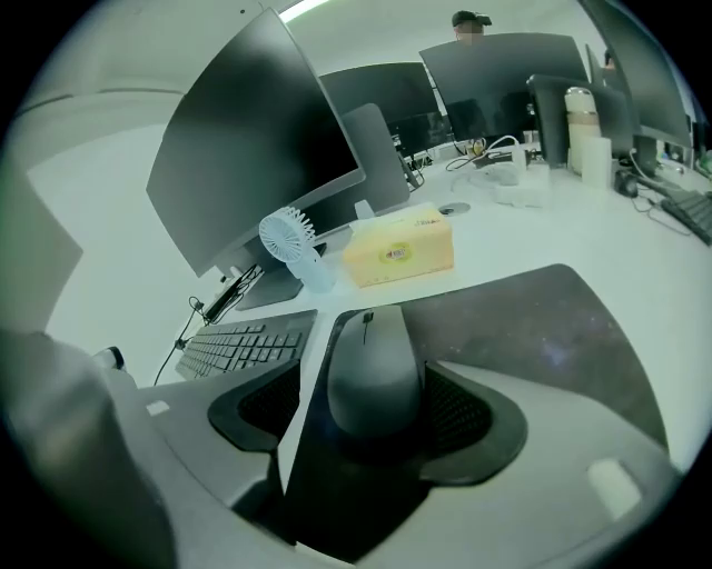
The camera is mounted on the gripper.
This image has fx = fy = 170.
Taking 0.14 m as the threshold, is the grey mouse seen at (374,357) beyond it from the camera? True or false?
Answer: False
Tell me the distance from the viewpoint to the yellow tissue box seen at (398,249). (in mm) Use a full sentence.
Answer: Looking through the camera, the yellow tissue box seen at (398,249) is about 171 mm away.
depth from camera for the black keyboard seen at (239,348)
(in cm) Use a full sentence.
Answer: The black keyboard seen at (239,348) is at a depth of 19.6 cm.
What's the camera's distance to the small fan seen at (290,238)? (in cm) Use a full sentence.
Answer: From the viewpoint of this photo, the small fan seen at (290,238) is 19.6 cm away.
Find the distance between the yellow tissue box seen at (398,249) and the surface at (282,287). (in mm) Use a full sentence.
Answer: The distance separating the yellow tissue box seen at (398,249) and the surface at (282,287) is roughly 238 mm.
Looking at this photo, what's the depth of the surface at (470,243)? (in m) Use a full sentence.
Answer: The surface at (470,243) appears at a camera distance of 0.190 m.
